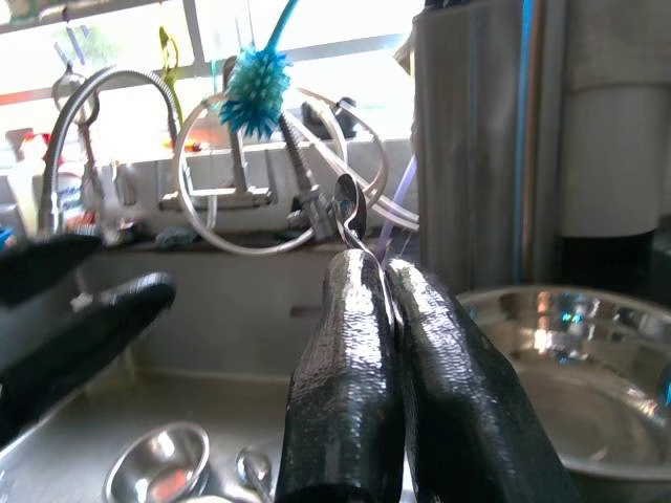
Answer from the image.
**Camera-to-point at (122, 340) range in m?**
0.177

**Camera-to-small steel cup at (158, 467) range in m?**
0.511

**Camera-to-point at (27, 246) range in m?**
0.202

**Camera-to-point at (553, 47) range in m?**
0.275

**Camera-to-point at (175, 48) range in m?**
0.614

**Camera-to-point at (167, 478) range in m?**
0.499

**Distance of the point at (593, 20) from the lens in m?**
0.351

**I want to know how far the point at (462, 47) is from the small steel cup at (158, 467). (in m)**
0.561

